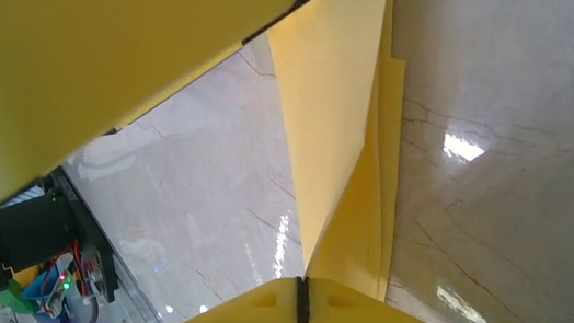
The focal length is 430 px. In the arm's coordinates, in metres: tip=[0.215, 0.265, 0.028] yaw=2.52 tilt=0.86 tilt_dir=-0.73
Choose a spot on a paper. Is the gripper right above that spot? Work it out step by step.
Paper: at (340, 92)
Going straight down, the gripper lands at: (357, 268)
Error right in the image ≈ -0.007 m
Error up in the image ≈ 0.043 m
Image right, in the arm's axes = (cos(yaw), sin(yaw)) = (cos(2.52), sin(2.52)) = (-0.813, 0.582)
Image up, in the arm's axes = (-sin(yaw), cos(yaw)) = (-0.582, -0.813)
Move = error right × image right + error up × image up = -0.007 × (-0.813, 0.582) + 0.043 × (-0.582, -0.813) = (-0.019, -0.039) m
New position = tip + move = (0.215, 0.265) + (-0.019, -0.039) = (0.196, 0.226) m
Distance to move = √((-0.019)² + (-0.039)²) = 0.043 m
Lined up (within 0.02 m)? 0.043 ≥ 0.02, so no
